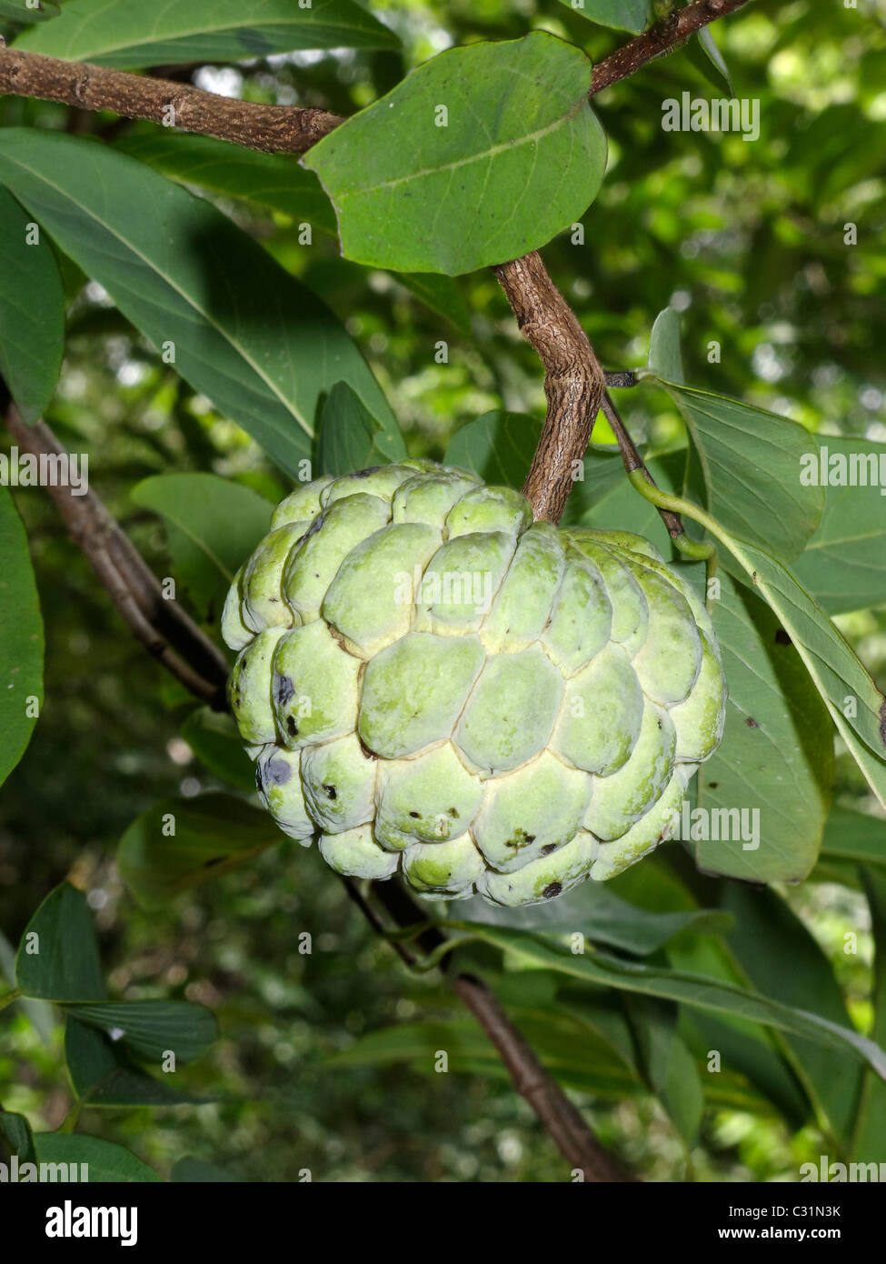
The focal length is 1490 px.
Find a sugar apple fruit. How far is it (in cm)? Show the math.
Pixel: (465, 684)
Endpoints: (226, 600), (697, 764)
Span in the image = sqrt((697 - 226)^2 + (764 - 600)^2) = 499 px
Physical span: about 8.1 cm
Depth = focal length * physical span / span in the image = 1490 * 8.1 / 499 = 24.2 cm
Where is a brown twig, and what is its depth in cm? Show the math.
Pixel: (560, 382)
Endpoints: (537, 253), (558, 521)
Span in the image = sqrt((558 - 537)^2 + (521 - 253)^2) = 269 px
Physical span: about 4.4 cm
Depth = focal length * physical span / span in the image = 1490 * 4.4 / 269 = 24.4 cm
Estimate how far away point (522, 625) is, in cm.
23.4
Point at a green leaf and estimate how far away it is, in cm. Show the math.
Pixel: (763, 752)
Endpoints: (753, 593), (766, 881)
Span in the image = sqrt((766 - 753)^2 + (881 - 593)^2) = 288 px
Physical span: about 5.8 cm
Depth = focal length * physical span / span in the image = 1490 * 5.8 / 288 = 30.0 cm
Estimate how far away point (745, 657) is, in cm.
29.8
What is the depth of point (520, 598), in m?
0.233
